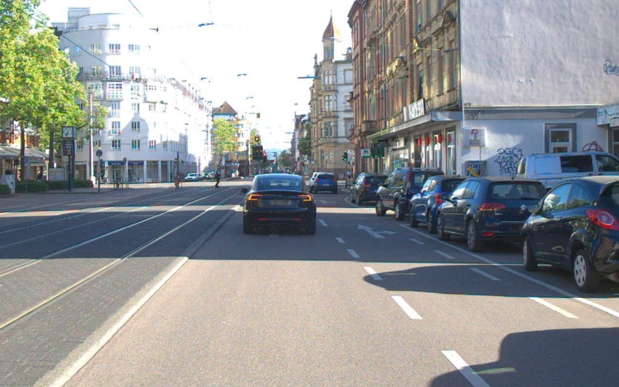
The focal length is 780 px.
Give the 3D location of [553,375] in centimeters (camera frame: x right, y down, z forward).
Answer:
(202, 143, 650)

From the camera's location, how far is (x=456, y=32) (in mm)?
35719

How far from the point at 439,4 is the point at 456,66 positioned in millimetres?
4971

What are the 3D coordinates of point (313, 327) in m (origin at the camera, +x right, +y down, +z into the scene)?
(0.04, 1.35, 8.30)

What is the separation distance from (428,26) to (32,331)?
36.7m

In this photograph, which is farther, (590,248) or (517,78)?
(517,78)

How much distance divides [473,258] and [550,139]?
865 inches

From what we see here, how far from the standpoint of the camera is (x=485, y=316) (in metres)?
9.05

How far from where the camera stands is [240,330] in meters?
8.14

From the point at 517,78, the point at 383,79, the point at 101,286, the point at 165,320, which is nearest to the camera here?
the point at 165,320

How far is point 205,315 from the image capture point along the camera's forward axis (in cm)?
891

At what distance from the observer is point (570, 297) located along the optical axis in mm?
10410

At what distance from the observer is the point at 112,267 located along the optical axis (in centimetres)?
1287

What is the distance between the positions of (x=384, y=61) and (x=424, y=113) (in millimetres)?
23290

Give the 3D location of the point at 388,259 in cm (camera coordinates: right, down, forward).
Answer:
(145, 115, 1430)

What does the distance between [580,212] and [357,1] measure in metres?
64.6

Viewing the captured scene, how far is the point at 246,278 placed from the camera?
11.7 metres

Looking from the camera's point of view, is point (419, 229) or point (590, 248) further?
point (419, 229)

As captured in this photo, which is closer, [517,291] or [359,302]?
[359,302]

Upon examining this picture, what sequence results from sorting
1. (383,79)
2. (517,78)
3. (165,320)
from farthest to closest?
(383,79) → (517,78) → (165,320)

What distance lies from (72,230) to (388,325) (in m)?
13.5

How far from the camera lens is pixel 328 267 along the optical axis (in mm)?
13089

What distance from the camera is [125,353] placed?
7.06 meters
